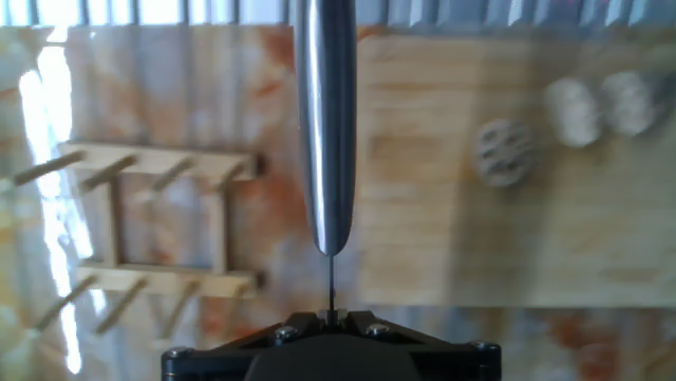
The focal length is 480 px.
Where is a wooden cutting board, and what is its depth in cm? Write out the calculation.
Location: (560, 241)
Edges: (515, 306), (519, 41)
Size in the image = √((519 − 515)² + (306 − 41)²) = 265 px
Actual size ≈ 23.0 cm
Distance = focal length × actual size / size in the image = 480 × 23.0 / 265 = 41.7 cm
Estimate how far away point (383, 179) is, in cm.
40.2
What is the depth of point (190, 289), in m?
0.42
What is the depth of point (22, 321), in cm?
45.0
